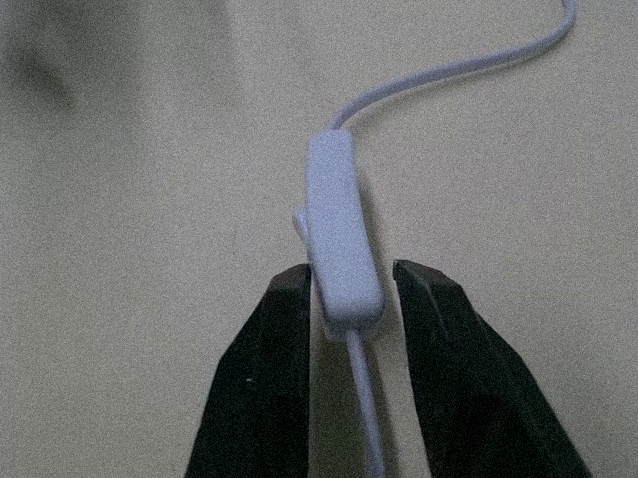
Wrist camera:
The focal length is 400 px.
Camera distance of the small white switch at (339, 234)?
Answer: 9.5 cm
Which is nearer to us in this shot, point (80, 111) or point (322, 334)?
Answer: point (322, 334)
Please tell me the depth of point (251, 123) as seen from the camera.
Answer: 15.6 cm
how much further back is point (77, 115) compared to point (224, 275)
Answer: 4.1 cm
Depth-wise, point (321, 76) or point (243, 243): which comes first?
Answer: point (243, 243)
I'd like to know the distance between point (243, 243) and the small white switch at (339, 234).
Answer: 4.7 cm
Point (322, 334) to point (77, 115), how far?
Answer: 14.3 cm
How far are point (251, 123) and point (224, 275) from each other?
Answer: 6.5 cm
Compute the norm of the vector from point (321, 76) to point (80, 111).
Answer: 10.5 cm
